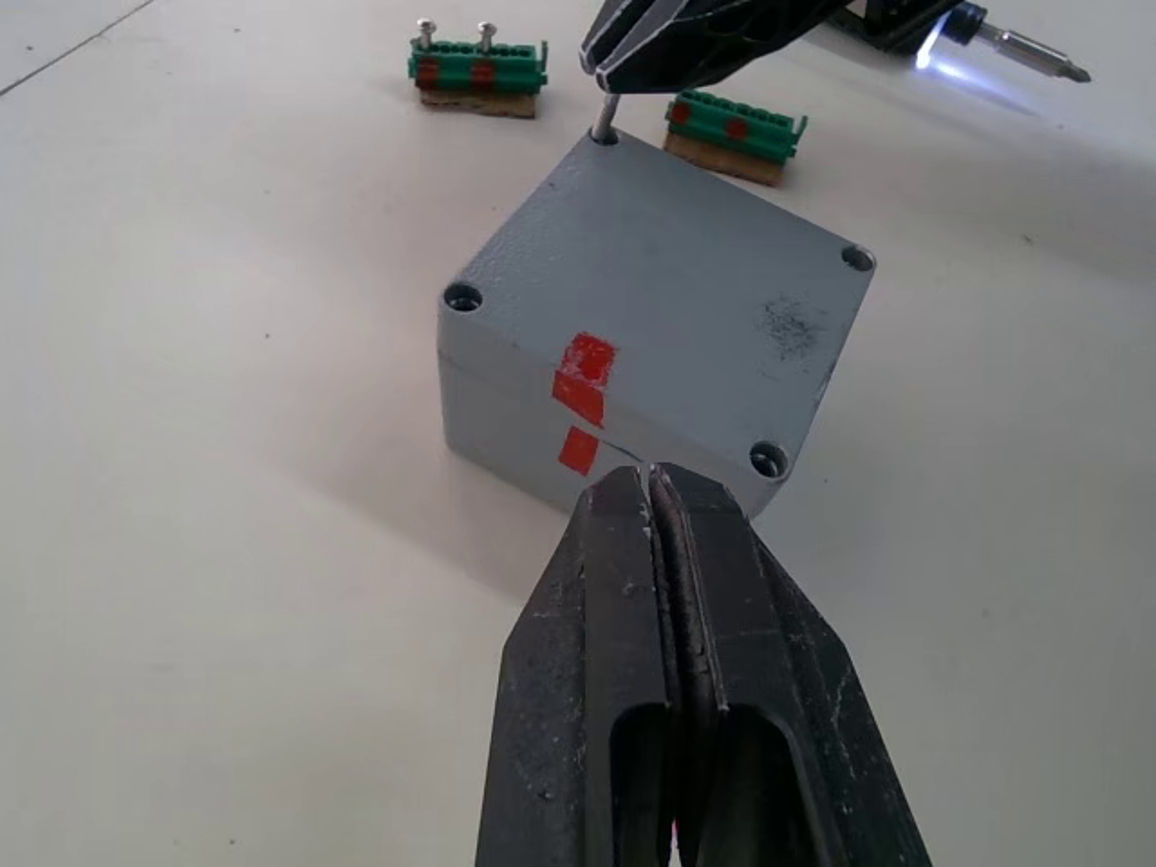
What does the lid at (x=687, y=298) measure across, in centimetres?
7.6 centimetres
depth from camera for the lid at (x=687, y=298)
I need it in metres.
0.152 metres
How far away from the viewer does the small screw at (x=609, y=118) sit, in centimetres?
17.1 centimetres
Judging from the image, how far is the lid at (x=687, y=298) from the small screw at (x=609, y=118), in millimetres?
54 millimetres
